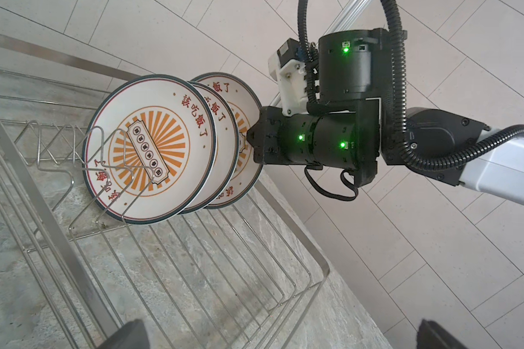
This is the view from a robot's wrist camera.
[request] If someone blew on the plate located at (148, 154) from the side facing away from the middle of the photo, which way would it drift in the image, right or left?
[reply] right
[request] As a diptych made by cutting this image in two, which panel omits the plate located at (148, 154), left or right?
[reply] right
